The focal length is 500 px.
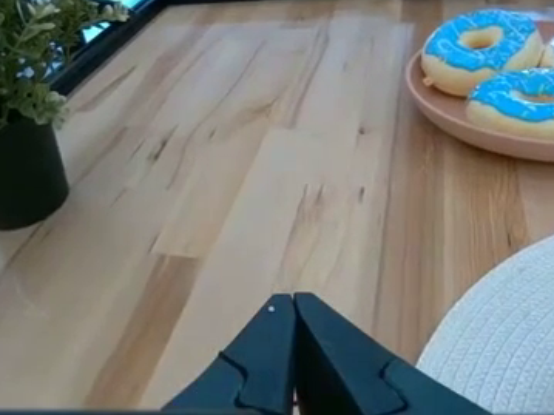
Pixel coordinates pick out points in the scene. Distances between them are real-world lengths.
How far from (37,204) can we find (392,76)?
0.305 m

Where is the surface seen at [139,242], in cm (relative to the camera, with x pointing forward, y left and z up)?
(30.6, 8.5, -2.2)

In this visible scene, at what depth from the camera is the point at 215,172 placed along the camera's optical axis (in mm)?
358

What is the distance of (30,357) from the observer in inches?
9.62

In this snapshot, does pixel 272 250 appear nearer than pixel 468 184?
Yes

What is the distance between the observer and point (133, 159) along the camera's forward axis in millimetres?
384

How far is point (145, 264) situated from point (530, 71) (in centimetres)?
27.9

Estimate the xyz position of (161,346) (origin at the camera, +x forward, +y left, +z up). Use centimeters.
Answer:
(24.2, 5.7, -6.9)

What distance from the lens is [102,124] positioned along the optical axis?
1.433 feet

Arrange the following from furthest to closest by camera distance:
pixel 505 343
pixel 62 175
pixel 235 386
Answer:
pixel 62 175 > pixel 505 343 > pixel 235 386

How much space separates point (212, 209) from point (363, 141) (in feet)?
0.404

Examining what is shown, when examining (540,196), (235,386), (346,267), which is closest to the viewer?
(235,386)

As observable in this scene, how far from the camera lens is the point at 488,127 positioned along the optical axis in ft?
1.041

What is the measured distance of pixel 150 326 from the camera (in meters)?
0.252

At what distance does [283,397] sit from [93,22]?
302 mm

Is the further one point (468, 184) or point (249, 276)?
point (468, 184)

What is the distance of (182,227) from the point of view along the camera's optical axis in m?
0.312

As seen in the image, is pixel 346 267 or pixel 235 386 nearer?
pixel 235 386

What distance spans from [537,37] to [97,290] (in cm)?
34.6

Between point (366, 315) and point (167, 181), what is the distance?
7.08 inches

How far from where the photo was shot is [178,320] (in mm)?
254

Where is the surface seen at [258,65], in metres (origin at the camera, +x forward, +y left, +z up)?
(0.496, 0.019, 0.138)

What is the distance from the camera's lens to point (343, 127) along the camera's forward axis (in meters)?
0.386
